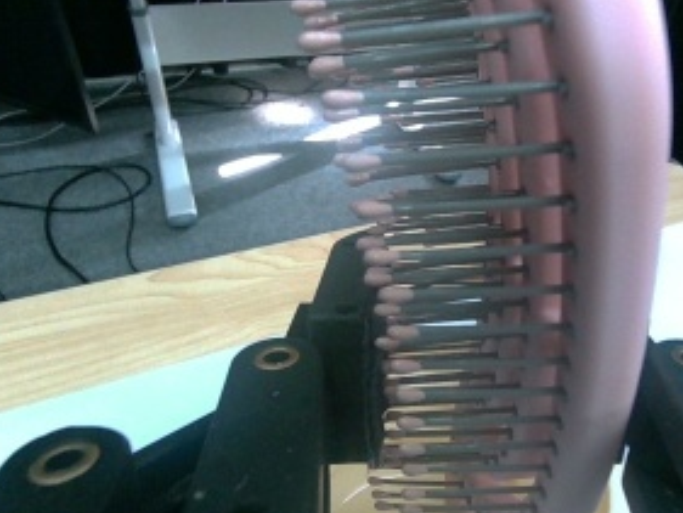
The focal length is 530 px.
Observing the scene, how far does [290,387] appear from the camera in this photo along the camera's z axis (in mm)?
70

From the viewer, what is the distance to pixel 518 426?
7.3 cm

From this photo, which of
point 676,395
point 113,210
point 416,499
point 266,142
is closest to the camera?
point 676,395

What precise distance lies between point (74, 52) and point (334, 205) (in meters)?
0.720

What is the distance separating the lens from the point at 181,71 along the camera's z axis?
1962 millimetres

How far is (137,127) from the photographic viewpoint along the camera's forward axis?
170.9cm

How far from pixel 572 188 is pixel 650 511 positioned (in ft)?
0.148

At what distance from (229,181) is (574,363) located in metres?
1.501

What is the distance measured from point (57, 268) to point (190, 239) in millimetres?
285

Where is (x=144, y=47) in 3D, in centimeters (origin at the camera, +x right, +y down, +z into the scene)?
(-49.1, -52.9, 140.2)

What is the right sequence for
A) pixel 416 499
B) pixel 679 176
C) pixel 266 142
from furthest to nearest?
1. pixel 266 142
2. pixel 679 176
3. pixel 416 499

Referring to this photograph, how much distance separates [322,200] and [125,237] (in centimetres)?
49.1

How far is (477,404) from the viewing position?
0.076 meters

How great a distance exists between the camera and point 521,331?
0.216 ft

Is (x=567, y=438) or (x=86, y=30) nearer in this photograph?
(x=567, y=438)

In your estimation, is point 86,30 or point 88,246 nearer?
point 88,246

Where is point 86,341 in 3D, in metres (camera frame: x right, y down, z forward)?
(-0.140, 0.047, 0.312)

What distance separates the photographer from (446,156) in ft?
0.207

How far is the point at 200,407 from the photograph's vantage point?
25.8 cm

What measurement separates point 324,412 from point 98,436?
0.026 metres

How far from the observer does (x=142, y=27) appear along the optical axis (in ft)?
4.504

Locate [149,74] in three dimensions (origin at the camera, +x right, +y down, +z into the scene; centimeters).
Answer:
(-49.4, -47.6, 144.5)
